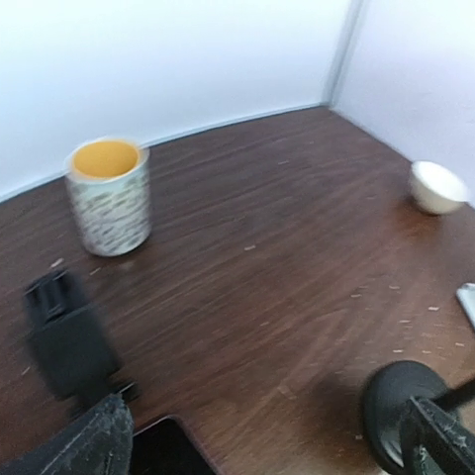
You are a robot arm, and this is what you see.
Moving sideways, through which edge could the mug leave the frame after the shorter trip: right or left?

left

Would you agree or disagree with calling it a mistake to say the phone is left of the gripper from the camera's view?

disagree

